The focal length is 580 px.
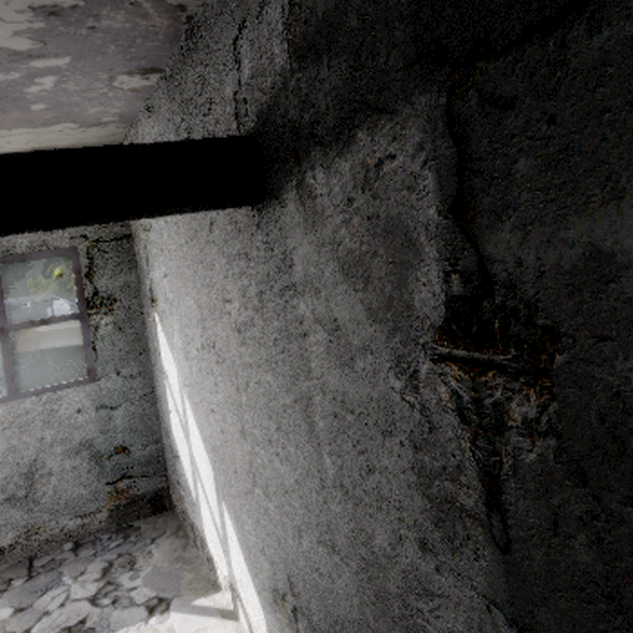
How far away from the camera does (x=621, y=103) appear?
183 centimetres

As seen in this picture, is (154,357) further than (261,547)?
Yes

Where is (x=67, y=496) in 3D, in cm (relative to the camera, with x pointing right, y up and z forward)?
(-440, -305, 1050)

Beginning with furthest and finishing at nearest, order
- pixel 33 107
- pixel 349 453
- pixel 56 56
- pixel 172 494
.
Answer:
pixel 172 494
pixel 33 107
pixel 56 56
pixel 349 453

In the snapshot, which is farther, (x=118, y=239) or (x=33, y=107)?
(x=118, y=239)

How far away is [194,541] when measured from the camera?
9867mm

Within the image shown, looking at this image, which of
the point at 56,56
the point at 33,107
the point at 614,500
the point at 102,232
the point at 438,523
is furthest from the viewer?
the point at 102,232

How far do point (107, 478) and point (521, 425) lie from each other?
31.9ft

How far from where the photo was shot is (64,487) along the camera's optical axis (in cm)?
1046

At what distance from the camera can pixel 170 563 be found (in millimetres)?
9440

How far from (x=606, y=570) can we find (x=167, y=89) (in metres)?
6.37

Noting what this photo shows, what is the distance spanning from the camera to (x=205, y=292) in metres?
6.70

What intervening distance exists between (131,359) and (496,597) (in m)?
8.91

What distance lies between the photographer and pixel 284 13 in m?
3.64

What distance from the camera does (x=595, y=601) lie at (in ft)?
8.10

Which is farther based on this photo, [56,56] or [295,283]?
[56,56]

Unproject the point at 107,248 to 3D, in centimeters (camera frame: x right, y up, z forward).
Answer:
(-392, 131, 1047)

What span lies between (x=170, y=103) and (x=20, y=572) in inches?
311

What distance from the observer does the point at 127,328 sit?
10.7m

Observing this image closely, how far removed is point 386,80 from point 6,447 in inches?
383

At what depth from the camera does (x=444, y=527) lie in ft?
10.8

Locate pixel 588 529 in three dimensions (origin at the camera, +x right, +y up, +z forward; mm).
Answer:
(1005, -764, 2409)

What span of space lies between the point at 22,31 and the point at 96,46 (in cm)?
81
